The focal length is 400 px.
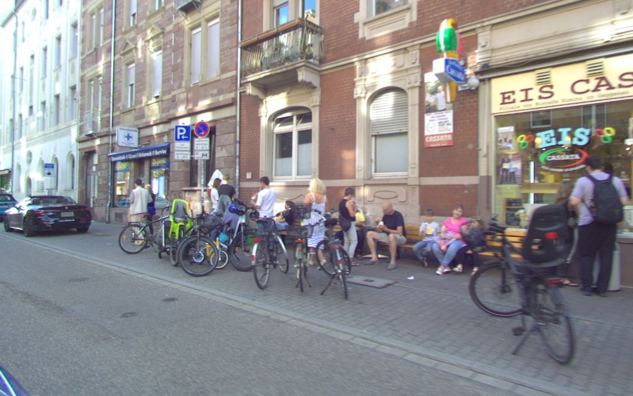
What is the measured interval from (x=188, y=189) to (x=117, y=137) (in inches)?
194

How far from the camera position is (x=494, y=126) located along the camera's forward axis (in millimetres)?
7152

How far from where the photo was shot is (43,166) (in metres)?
23.3

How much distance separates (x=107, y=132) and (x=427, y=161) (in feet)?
53.8

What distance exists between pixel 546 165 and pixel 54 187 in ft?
85.1

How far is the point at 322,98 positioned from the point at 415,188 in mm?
3470

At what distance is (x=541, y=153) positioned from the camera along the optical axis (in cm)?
656

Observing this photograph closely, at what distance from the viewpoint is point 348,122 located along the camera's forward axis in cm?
944

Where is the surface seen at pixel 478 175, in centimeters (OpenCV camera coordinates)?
(302, -40, 738)

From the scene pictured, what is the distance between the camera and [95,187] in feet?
68.0

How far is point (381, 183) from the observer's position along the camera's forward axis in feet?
28.9

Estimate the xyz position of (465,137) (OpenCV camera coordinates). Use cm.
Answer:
(285, -112, 754)

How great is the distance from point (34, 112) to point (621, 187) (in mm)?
33678

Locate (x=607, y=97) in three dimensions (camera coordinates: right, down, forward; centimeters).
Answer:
(447, -151, 601)

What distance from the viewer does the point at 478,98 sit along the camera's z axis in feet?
24.2

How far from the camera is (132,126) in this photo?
56.6 feet

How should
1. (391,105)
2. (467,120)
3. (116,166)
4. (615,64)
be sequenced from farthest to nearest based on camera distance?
1. (116,166)
2. (391,105)
3. (467,120)
4. (615,64)

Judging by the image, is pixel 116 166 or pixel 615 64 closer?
pixel 615 64

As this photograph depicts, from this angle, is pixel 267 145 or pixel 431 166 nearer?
pixel 431 166

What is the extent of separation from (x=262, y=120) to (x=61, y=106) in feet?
62.3

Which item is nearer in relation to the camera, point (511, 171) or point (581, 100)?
point (581, 100)

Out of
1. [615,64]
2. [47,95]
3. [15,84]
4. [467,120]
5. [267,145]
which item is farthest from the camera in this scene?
[15,84]

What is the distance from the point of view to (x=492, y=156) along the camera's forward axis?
23.6 ft
